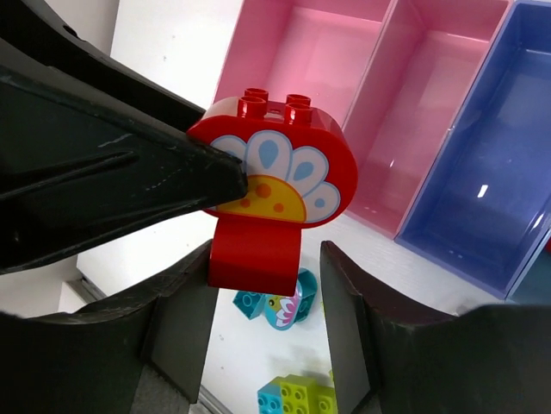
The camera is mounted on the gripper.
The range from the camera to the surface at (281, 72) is 378 mm.
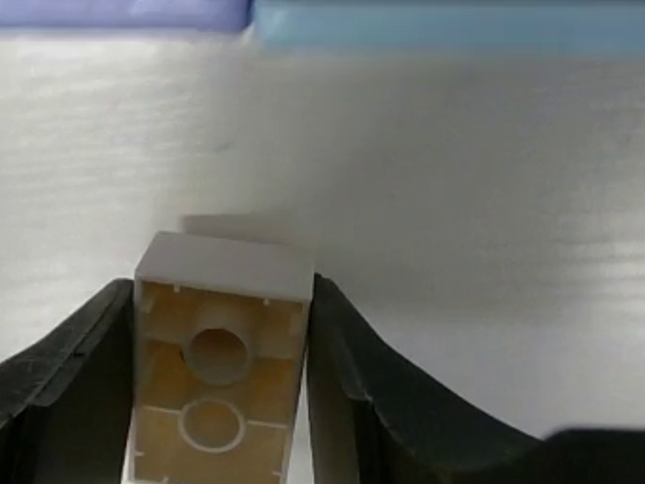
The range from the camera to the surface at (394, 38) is 65 mm.
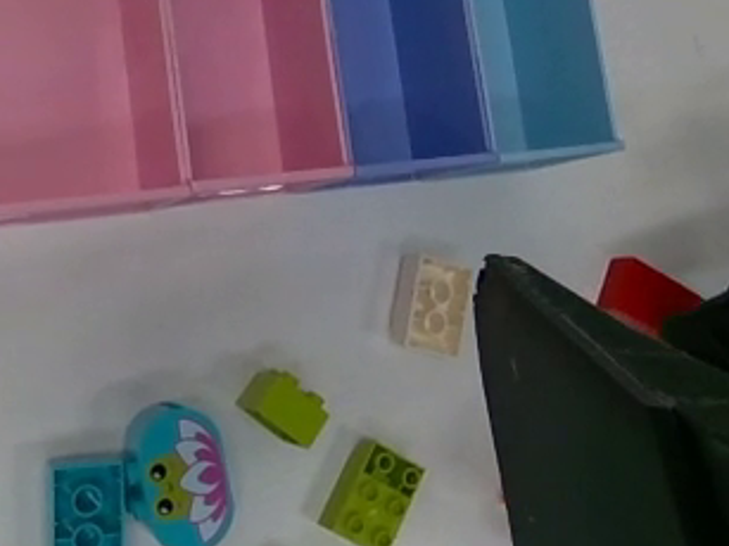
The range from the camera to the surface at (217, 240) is 454 mm.
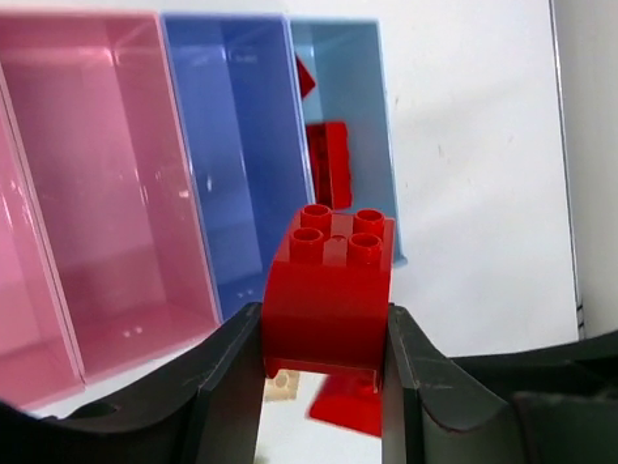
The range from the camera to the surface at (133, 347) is 270 mm.
